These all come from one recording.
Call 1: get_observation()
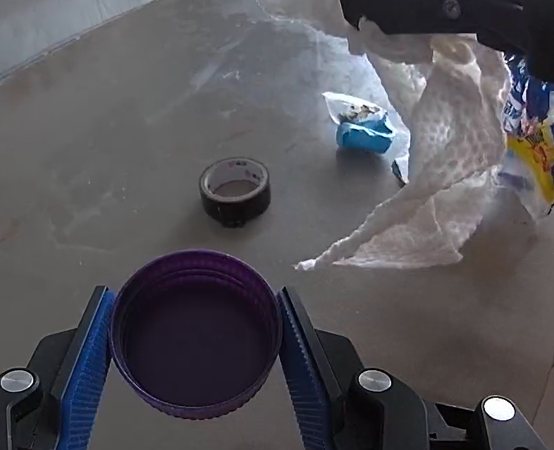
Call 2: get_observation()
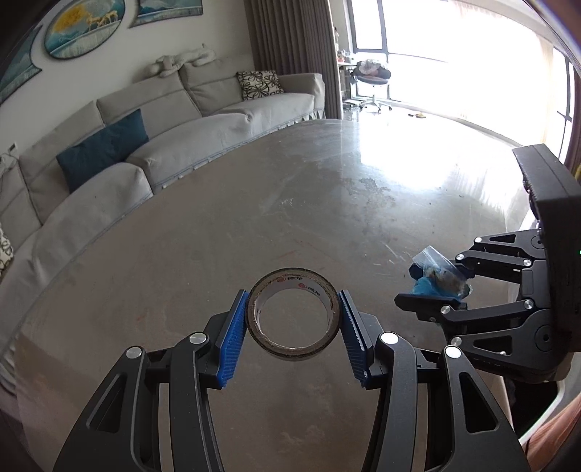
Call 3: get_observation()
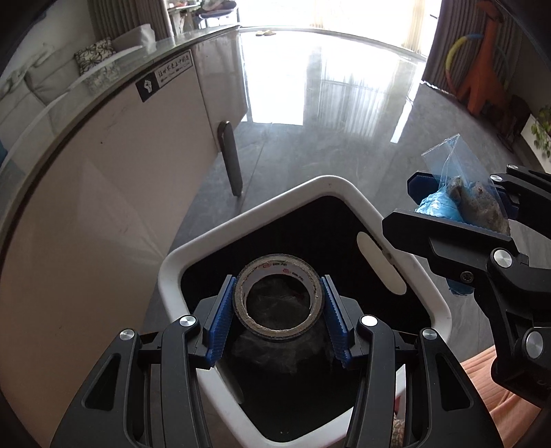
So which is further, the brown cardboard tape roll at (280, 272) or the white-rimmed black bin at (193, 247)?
white-rimmed black bin
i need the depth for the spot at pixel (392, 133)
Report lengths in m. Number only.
0.709
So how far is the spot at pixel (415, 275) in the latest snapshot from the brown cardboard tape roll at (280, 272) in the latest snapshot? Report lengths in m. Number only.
0.124
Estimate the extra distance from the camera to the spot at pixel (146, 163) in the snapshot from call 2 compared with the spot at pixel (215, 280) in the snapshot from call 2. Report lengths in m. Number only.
0.625
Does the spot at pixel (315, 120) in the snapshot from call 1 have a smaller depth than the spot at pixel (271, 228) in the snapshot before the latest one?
No.
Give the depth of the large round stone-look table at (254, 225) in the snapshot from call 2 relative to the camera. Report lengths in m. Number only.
0.322
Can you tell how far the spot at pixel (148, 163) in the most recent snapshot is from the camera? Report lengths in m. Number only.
0.214
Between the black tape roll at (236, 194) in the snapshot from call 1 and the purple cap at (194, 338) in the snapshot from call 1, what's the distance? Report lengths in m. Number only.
0.188
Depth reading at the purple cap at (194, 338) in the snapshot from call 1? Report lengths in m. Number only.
0.112
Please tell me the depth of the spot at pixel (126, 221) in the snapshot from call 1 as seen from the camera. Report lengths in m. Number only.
0.295
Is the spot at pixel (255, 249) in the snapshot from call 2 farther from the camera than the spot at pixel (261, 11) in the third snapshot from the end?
No.
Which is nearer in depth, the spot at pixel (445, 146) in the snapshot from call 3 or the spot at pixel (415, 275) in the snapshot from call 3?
spot at pixel (445, 146) in the snapshot from call 3
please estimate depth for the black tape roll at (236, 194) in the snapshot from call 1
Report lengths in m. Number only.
0.293
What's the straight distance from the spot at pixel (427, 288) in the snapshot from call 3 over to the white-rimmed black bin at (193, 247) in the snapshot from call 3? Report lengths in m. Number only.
0.211
